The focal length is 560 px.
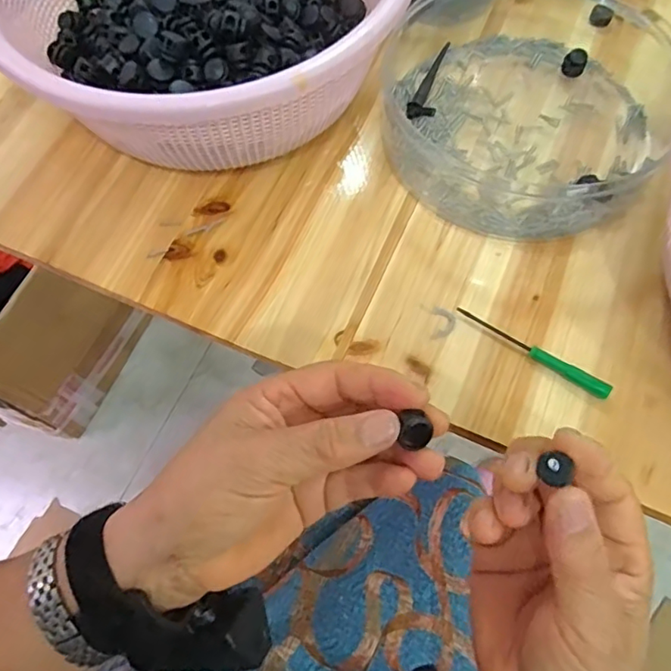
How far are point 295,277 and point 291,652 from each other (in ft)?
0.916

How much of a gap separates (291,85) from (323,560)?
40.3 cm

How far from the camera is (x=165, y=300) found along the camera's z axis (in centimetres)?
36.4

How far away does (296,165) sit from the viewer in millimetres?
403

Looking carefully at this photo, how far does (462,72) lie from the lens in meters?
0.432

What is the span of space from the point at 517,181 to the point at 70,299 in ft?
2.399

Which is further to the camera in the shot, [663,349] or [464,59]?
[464,59]

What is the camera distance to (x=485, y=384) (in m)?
0.331

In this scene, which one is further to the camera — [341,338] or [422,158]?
[422,158]

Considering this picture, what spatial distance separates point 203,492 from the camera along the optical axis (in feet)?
0.740

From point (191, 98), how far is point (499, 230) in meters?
0.210

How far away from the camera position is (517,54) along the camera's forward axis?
1.439ft

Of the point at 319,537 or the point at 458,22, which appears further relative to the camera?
the point at 319,537

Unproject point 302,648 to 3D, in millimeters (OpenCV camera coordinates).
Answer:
(-25, 239, 425)

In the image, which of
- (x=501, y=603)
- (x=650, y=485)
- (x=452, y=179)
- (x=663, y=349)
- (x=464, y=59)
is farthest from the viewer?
(x=464, y=59)

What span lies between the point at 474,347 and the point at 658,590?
0.962 meters

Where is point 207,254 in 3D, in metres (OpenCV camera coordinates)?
(-0.087, -0.055, 0.375)

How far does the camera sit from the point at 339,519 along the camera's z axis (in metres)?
0.558

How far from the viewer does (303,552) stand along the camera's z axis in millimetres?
525

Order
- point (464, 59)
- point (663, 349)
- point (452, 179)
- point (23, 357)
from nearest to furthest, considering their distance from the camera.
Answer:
1. point (663, 349)
2. point (452, 179)
3. point (464, 59)
4. point (23, 357)

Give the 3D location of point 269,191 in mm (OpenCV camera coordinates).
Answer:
(-47, -103, 395)

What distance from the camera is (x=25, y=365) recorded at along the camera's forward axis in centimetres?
85.3

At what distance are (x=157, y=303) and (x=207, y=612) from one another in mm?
190
